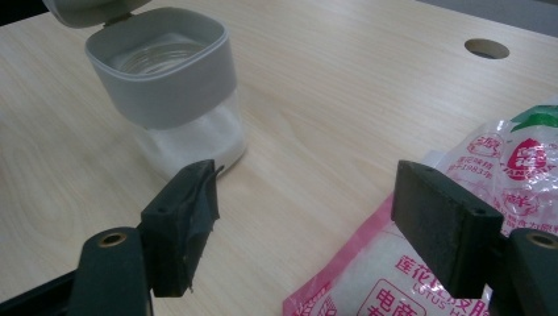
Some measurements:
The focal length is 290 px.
A string stretched from the point at (282, 134) to the jar at (167, 84) would measure 12.5 cm.
The jar at (167, 84) has a depth from the camera of 15.2 cm.
The point at (252, 204) has a depth from the camera of 21.4 cm.
Looking at the point at (467, 107) and the point at (74, 236), the one further back is the point at (467, 107).
